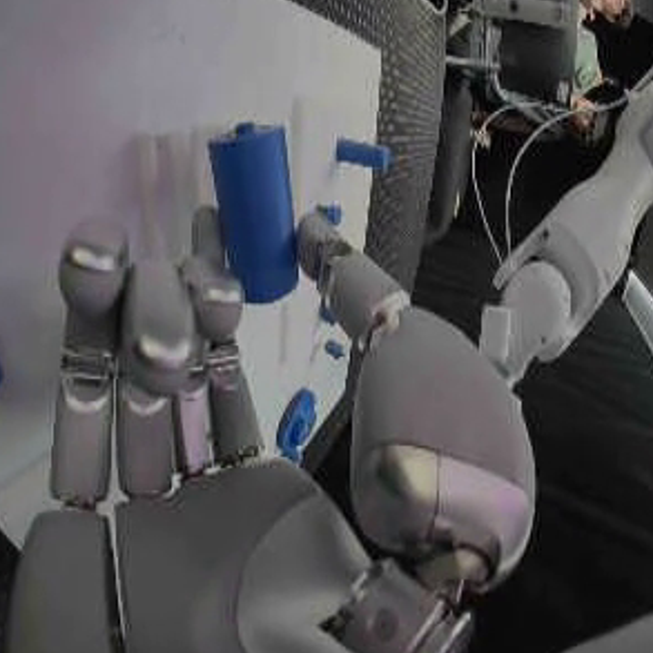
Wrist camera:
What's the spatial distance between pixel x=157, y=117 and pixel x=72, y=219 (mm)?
My estimate is 52 mm.

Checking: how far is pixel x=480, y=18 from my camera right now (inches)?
Around 32.1 in.

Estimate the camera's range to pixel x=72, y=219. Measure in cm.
I'd say 8.5 cm.

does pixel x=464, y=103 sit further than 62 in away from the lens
no

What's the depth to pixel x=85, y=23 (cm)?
6.1 cm, roughly.

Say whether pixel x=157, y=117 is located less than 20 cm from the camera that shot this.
yes

